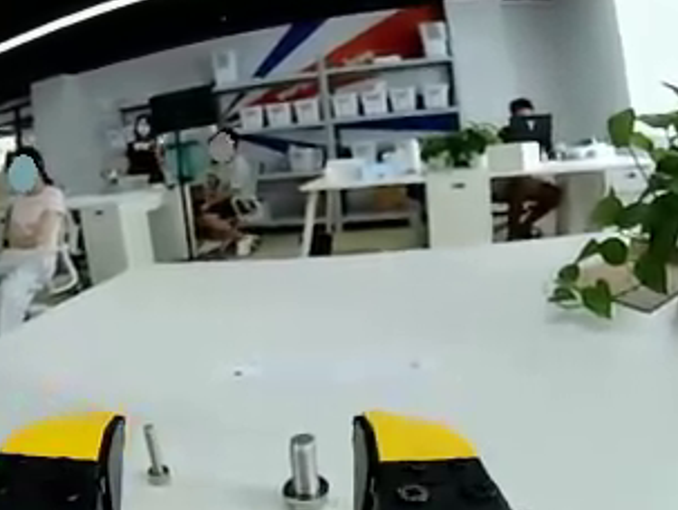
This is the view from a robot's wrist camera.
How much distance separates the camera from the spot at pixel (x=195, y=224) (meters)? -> 4.43
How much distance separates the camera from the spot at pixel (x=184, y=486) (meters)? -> 0.35
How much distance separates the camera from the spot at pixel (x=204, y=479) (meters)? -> 0.36
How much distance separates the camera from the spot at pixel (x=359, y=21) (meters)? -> 5.16
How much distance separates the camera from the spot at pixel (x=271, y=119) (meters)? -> 5.36
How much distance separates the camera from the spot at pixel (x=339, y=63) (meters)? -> 5.25
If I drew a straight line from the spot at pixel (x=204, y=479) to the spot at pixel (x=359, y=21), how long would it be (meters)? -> 5.65
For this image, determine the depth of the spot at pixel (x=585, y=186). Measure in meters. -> 3.34
